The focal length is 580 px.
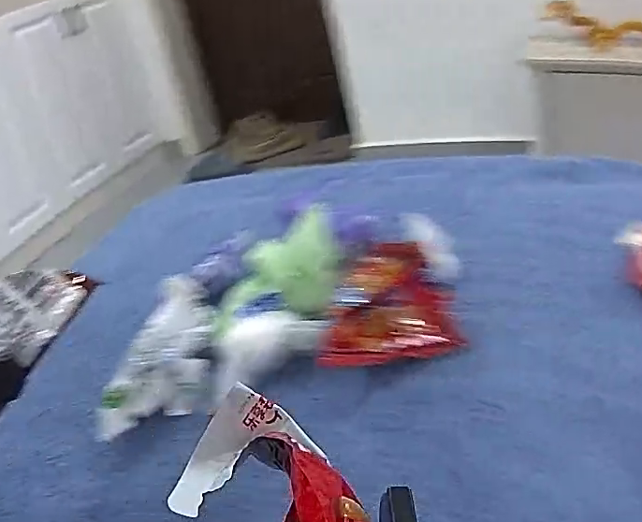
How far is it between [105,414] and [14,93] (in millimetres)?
2053

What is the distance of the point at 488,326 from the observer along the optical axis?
32.9 centimetres

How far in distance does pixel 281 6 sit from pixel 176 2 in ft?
1.78

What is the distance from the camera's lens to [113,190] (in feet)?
7.97

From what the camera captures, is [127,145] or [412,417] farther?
[127,145]

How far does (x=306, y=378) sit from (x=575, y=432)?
0.505ft

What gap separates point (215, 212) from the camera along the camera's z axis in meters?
0.59

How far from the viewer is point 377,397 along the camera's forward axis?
30.0cm

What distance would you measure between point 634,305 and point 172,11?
8.606ft

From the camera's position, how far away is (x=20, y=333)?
21.1 centimetres

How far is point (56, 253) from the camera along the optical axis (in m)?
2.10

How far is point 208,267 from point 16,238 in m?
1.88

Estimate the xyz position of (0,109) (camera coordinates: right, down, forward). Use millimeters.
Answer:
(-1178, -601, 1857)

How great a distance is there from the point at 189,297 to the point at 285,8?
226.6 centimetres

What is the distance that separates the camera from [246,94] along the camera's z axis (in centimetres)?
263.2

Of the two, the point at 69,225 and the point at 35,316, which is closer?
the point at 35,316

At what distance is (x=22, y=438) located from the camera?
34.4 centimetres

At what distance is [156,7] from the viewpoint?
238.4 centimetres

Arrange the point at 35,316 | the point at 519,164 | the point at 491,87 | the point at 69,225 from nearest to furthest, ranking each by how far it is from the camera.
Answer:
the point at 35,316 → the point at 519,164 → the point at 491,87 → the point at 69,225

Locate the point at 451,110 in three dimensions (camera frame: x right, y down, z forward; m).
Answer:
(0.387, -0.466, 1.691)

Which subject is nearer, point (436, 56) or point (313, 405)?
point (313, 405)

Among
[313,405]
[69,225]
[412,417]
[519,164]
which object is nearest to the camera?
[412,417]

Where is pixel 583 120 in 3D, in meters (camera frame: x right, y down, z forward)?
(0.618, -0.359, 1.263)
